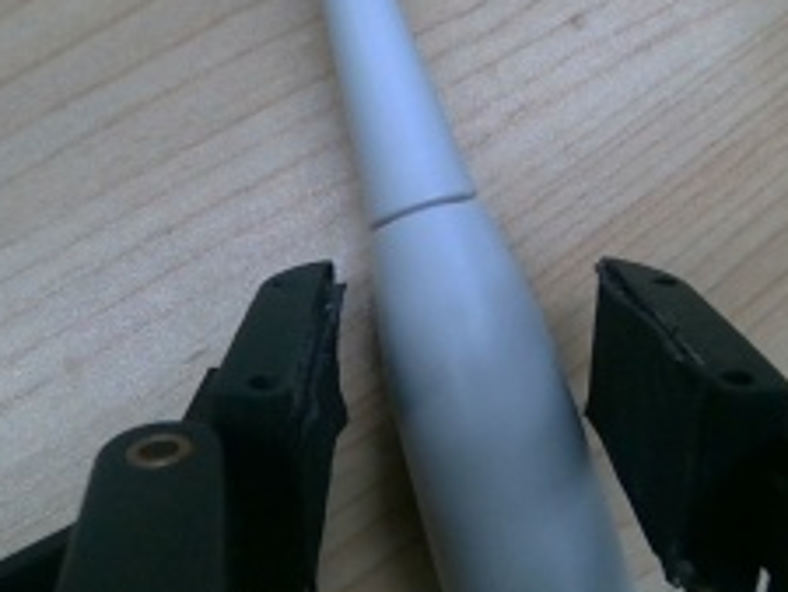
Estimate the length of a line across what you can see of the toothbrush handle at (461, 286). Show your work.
True span ≈ 2.0 cm
Opposite edges: (375, 314), (515, 269)
Span in the image = √((515 - 375)² + (314 - 269)²) = 147 px
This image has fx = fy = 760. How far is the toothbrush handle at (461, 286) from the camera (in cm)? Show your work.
Depth = focal length · true span / span in the image = 760 · 2.0 / 147 = 10.3 cm
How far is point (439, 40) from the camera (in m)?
0.121
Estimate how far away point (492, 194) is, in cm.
11.9
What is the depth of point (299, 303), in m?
0.085
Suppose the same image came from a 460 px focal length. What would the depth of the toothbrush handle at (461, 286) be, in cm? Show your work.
Depth = focal length · true span / span in the image = 460 · 2.0 / 147 = 6.3 cm
